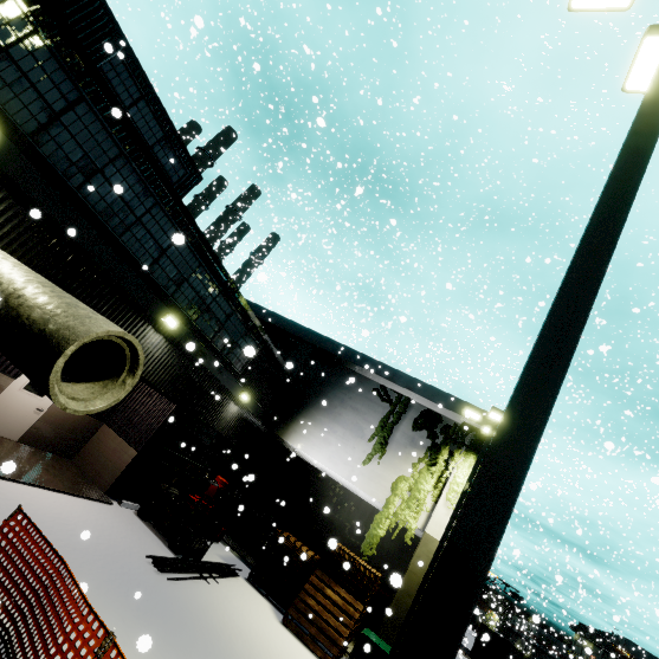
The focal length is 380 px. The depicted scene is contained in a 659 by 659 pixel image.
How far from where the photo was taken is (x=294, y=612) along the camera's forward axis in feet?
40.9

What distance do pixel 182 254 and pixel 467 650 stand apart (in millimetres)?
54462

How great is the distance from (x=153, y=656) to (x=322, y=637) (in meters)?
7.26

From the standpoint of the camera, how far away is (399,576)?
17.4ft

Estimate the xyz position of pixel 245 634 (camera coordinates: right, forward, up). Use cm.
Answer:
(-216, 981, -785)

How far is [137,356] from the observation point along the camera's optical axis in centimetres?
468

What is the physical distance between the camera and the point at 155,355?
1160cm

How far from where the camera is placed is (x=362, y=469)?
17.8m

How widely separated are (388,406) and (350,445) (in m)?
2.70

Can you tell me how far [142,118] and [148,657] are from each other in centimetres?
1354

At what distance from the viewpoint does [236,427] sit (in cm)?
1689

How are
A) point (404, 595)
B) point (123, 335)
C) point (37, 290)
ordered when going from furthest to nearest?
point (404, 595)
point (37, 290)
point (123, 335)

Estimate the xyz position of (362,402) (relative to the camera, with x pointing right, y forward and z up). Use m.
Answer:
(1.70, 19.52, -3.75)

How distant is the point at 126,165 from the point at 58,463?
9369 mm

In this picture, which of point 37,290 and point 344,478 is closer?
point 37,290

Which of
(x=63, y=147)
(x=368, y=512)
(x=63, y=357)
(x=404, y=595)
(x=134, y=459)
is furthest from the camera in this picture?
(x=368, y=512)

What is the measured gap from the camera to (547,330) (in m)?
2.03

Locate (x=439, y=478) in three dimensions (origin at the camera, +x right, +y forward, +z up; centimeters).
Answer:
(485, 1690, -656)

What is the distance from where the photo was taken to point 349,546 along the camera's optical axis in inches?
778

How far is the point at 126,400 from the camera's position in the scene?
13729 mm

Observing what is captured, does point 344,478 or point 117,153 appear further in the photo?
point 344,478

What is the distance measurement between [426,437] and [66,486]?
46.1 ft

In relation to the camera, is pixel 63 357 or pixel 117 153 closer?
pixel 63 357
